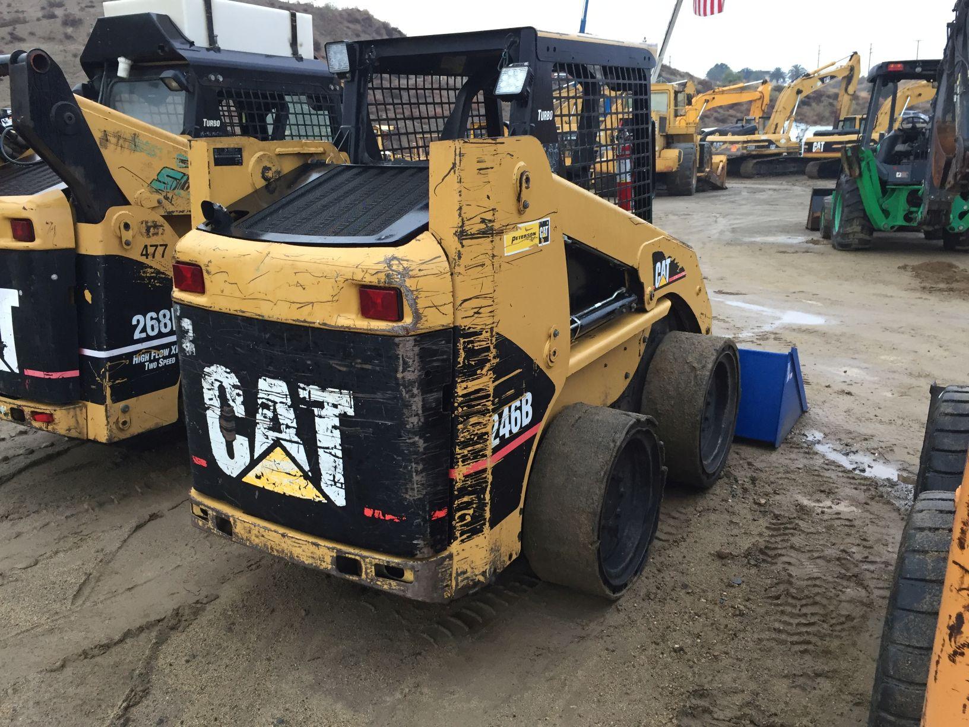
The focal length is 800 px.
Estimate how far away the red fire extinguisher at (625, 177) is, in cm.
400.8
